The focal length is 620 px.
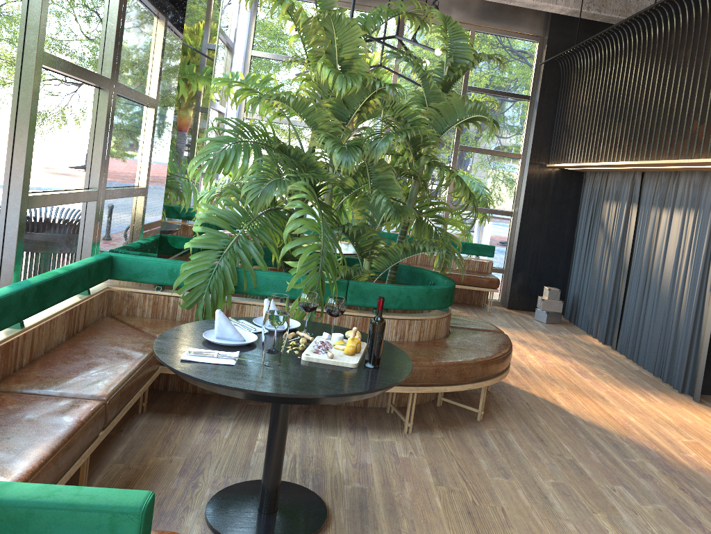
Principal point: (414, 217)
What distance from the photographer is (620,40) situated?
6.70m

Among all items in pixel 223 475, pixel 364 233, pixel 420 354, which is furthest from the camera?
pixel 364 233

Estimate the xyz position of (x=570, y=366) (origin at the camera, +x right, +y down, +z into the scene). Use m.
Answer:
(1.52, 1.44, 5.99)

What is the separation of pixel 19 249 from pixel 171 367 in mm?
1286

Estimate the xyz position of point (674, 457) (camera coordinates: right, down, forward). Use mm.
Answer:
(1708, 1572, 4040)

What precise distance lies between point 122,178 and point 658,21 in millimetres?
4908

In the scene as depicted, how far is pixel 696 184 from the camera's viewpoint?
5764 millimetres

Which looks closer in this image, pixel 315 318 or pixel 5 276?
pixel 5 276

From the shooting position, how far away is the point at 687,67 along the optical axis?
5440 mm

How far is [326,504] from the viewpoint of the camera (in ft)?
9.48

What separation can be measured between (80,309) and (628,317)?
17.6ft

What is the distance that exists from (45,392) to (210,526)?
2.91 ft

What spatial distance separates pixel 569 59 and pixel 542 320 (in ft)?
11.2

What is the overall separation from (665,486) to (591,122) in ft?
15.0

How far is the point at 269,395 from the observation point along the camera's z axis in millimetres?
2159

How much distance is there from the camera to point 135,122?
12.9ft

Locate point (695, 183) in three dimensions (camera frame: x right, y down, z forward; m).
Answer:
(2.63, -0.32, 5.77)

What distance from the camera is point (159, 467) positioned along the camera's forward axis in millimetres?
3012

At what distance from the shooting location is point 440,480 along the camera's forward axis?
129 inches

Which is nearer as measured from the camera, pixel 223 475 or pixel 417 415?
pixel 223 475

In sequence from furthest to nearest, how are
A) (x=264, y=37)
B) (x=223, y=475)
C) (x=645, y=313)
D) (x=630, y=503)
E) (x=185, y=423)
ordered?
1. (x=264, y=37)
2. (x=645, y=313)
3. (x=185, y=423)
4. (x=630, y=503)
5. (x=223, y=475)

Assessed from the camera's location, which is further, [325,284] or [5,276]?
[325,284]

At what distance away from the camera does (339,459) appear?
3.36m
